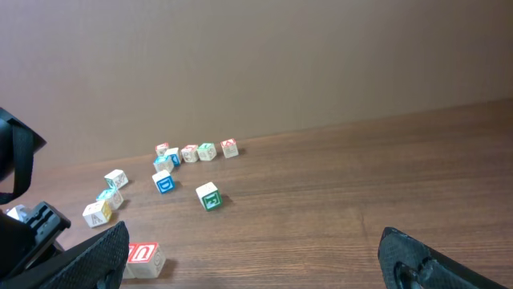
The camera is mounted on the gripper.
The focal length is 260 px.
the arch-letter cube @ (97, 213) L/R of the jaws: left
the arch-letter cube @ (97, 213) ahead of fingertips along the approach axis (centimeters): 27
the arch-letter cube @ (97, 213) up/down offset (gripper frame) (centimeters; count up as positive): -22
